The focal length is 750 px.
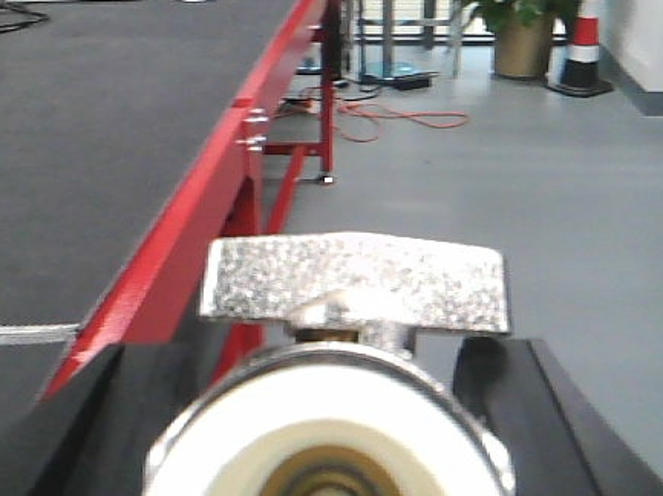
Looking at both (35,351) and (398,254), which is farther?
(35,351)

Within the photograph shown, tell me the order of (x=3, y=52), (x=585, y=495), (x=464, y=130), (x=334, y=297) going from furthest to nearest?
(x=464, y=130), (x=3, y=52), (x=334, y=297), (x=585, y=495)

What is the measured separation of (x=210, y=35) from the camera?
1534 millimetres

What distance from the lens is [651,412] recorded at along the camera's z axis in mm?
1644

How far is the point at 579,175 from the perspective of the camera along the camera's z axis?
258.4 centimetres

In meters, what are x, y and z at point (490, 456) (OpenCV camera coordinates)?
(0.019, 0.025, 0.097)

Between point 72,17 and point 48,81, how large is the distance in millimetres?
482

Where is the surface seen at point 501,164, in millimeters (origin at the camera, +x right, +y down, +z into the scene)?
(600, -296, 2662)

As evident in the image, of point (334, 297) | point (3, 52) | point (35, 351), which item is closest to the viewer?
point (334, 297)

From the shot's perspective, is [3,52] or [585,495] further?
[3,52]

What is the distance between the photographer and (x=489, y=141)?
283.4 cm

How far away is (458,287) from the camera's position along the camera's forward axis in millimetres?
150

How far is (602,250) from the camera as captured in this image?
86.21 inches

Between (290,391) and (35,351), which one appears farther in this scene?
(35,351)

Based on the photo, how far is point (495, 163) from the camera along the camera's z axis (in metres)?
2.676

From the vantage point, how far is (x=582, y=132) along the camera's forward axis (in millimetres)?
2889

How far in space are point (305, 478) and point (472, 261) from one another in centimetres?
6.6

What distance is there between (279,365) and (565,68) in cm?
340.1

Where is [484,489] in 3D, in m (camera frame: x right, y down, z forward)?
(0.018, 0.028, 0.093)

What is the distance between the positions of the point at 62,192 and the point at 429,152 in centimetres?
197.0

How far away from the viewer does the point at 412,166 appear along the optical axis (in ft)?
8.733

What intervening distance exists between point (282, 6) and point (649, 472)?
1.793 meters

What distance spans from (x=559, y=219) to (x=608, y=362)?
661 mm
